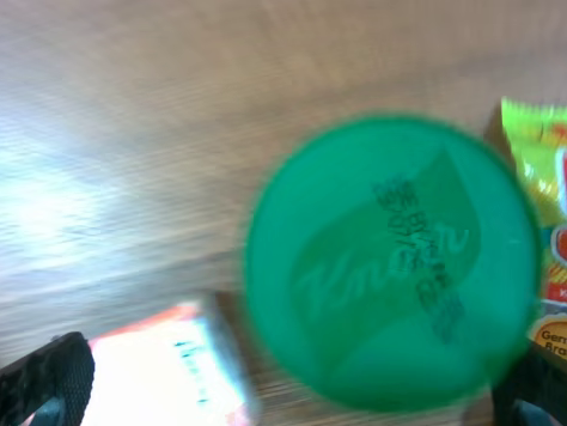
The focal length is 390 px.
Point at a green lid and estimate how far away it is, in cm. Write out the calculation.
Position in the image: (394, 255)
Endpoints: (245, 263), (540, 263)
Size in the image = 540 - 245 = 295 px
Physical size: about 6.1 cm
Distance from the camera = focal length * physical size / size in the image = 390 * 6.1 / 295 = 8.1 cm
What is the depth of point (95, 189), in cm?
17.1
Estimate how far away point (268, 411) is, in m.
0.168
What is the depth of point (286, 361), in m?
0.080
